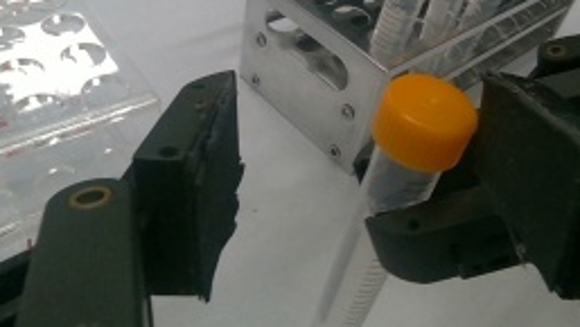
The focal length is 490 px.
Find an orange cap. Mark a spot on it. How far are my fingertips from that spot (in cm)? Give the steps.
Where the fingertips would meet: pixel (352, 110), depth ≈ 11.2 cm
Orange cap: pixel (427, 118), depth ≈ 10.1 cm
Forward = object depth − fingertip depth = 10.1 − 11.2 = -1.1 cm
Right of the fingertips ≈ 1.5 cm
Down from the fingertips ≈ 0.2 cm
Straight-line distance = √(forward² + right² + down²) = √((-1.1)² + 1.5² + 0.2²) = 1.9 cm
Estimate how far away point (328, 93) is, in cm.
25.6
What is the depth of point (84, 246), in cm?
6.3
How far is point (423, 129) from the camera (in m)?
0.099
